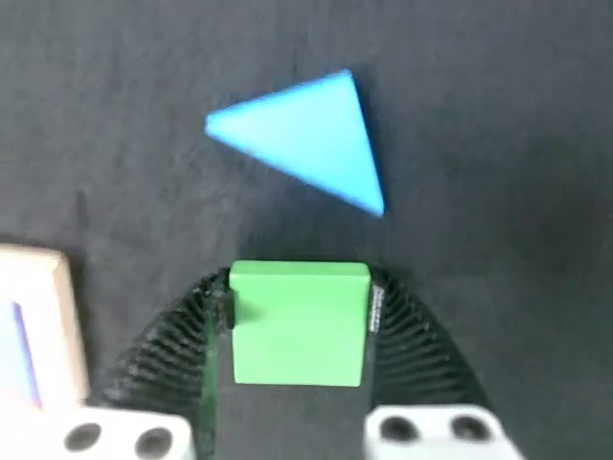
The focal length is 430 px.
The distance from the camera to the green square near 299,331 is 123 millimetres.
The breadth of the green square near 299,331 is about 37 millimetres.
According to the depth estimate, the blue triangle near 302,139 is 102 millimetres from the camera.
